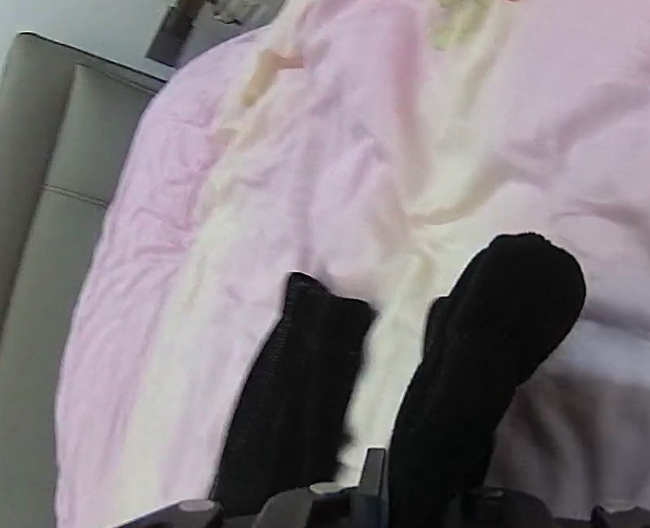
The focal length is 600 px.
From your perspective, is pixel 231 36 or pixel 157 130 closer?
pixel 157 130

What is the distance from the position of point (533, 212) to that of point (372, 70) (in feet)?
0.665

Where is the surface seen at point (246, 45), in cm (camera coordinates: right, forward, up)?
(-12.5, 87.0, 33.3)

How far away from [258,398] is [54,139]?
1.112 meters

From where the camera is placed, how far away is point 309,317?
388 mm

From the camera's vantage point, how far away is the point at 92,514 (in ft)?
2.861

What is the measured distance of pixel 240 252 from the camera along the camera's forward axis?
59.1 cm

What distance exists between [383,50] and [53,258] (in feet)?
3.508

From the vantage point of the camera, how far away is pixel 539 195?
0.253m

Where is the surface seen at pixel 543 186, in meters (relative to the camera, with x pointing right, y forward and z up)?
(0.095, 0.253, 0.036)

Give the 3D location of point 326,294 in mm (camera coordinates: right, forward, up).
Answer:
(1, 386, -20)

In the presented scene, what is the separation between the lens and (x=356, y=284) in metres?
0.376

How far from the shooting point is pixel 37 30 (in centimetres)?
137.7

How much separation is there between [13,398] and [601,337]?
4.348ft

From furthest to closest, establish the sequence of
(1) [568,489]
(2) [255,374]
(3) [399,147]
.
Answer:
(2) [255,374] → (3) [399,147] → (1) [568,489]

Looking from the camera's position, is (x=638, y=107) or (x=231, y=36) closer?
(x=638, y=107)

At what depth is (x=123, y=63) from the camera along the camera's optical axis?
56.97 inches

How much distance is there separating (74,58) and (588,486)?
1.457 meters

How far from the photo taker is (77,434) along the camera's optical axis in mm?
933

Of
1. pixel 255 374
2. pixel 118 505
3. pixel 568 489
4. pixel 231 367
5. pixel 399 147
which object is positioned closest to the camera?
pixel 568 489

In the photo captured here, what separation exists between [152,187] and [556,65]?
2.562ft

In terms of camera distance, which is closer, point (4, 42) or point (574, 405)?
point (574, 405)

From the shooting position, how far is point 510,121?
28.3 cm
